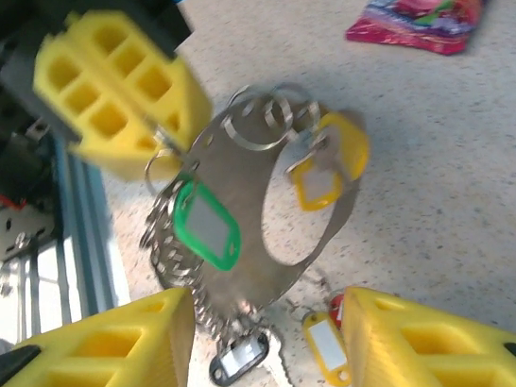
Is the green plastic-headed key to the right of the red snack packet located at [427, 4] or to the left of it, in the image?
left
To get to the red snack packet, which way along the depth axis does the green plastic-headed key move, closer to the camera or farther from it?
farther
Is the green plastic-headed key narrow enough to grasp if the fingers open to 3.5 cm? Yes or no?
yes
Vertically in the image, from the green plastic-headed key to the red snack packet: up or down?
up
